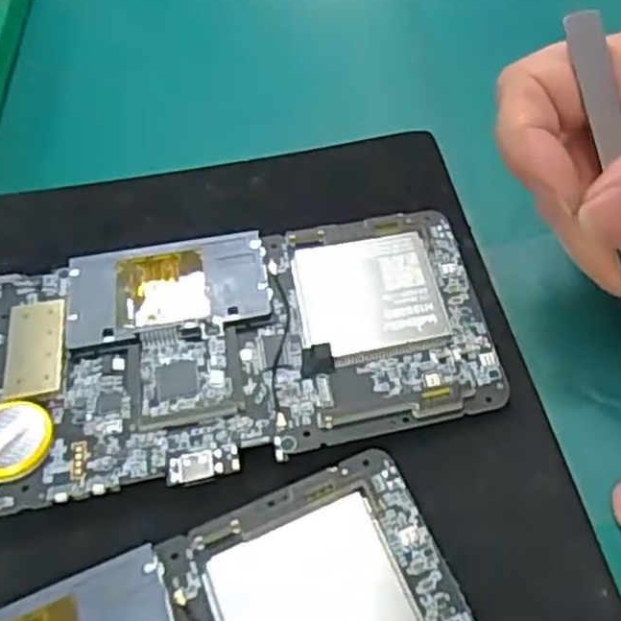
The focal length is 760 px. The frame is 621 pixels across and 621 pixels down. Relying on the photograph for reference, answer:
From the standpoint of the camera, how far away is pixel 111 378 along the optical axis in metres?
0.22

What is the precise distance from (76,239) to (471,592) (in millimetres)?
162

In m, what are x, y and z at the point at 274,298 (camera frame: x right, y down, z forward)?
(-0.010, -0.004, 0.234)

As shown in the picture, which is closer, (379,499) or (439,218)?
(379,499)

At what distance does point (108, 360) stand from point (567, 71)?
151 mm

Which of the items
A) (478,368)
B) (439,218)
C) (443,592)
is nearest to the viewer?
(443,592)

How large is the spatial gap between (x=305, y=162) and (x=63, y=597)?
0.15m

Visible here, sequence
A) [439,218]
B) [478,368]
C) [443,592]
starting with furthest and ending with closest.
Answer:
[439,218]
[478,368]
[443,592]

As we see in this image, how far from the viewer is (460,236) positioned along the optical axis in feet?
0.81

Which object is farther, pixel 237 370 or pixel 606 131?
pixel 237 370

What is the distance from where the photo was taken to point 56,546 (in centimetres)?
20.5

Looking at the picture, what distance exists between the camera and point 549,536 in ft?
0.64

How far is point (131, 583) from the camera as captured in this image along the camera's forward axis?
7.49 inches

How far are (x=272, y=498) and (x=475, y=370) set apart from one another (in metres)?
0.07

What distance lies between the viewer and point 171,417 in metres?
0.21

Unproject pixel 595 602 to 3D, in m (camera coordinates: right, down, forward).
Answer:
(0.069, 0.070, 0.186)

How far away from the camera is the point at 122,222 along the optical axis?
26.1cm

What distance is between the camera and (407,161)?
26.8 centimetres

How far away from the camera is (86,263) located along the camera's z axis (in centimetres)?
24.0

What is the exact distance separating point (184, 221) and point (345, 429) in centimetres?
9.4

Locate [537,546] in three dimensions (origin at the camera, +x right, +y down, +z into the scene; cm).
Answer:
(5.8, 5.9, 19.5)

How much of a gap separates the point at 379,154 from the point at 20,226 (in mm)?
123

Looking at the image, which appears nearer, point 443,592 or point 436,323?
point 443,592
